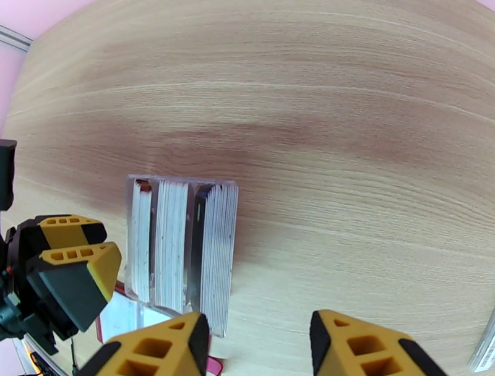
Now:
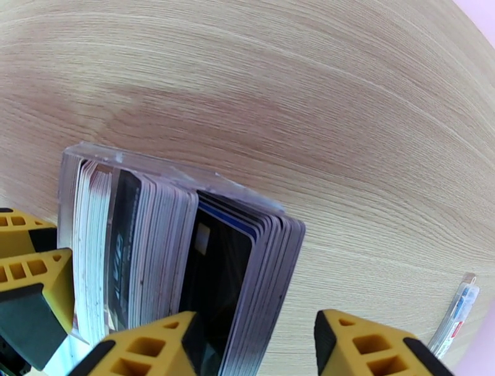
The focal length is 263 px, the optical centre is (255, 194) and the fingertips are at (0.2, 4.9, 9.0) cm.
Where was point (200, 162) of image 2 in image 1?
[229, 175]
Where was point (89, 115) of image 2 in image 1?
[154, 154]
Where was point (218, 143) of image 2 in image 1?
[239, 161]
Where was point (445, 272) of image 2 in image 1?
[482, 255]
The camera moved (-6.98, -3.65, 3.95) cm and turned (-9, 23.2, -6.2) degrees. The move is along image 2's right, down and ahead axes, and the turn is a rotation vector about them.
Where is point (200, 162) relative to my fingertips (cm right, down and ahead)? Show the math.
Match in image 1: (229, 175)
Lens distortion: small
Without the rotation = (229, 175) rotated by (9, -23.2, 6.2) degrees = (113, 117)
Shift in x = 113 - 200 = -87 px
Pixels from centre = 113 - 255 = -142 px
Depth = (focal length * move right - pixels from centre * move ahead) / shift = (263 * (-6.98) - (-142) * 3.95) / (-87) = (-1835.74 - (-560.9)) / (-87) = -1274.84 / (-87) = 14.7 cm
Right of the camera = (x - centre x) * depth / focal length = (200 - 255) * 14.7 / 263 = -3.1 cm
Down from the camera = (y - centre y) * depth / focal length = (162 - 194) * 14.7 / 263 = -1.8 cm
Offset = (right, down, depth) - fingertips = (-3.1, -1.8, 14.7) - (0.2, 4.9, 9.0) = (-3.3, -6.7, 5.7) cm
Is that point where the fingertips would close? no
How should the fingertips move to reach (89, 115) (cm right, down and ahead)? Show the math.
Match in image 1: (154, 154)
Lens distortion: too large to triangulate
Estimated depth ~ 13.0 cm
Right of the camera ~ -10.3 cm
Down from the camera ~ -4.9 cm
Offset = (right, down, depth) - fingertips = (-10.3, -4.9, 13.0) - (0.2, 4.9, 9.0) = (-10.5, -9.8, 4.0) cm
Is that point where the fingertips would close? no
